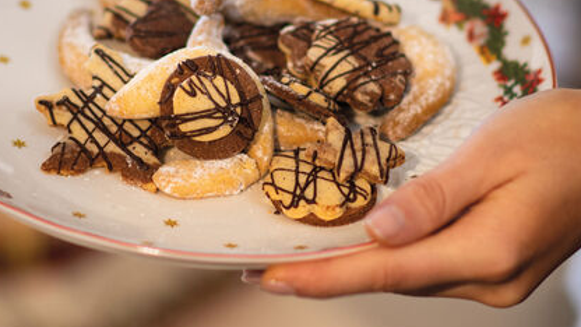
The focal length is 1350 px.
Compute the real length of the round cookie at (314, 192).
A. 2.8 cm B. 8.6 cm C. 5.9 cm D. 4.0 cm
D. 4.0 cm

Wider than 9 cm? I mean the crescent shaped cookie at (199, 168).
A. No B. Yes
A. No

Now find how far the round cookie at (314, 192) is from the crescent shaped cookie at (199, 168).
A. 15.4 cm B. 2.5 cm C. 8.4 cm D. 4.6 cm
D. 4.6 cm

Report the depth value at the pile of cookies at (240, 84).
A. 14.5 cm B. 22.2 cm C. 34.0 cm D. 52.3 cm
D. 52.3 cm

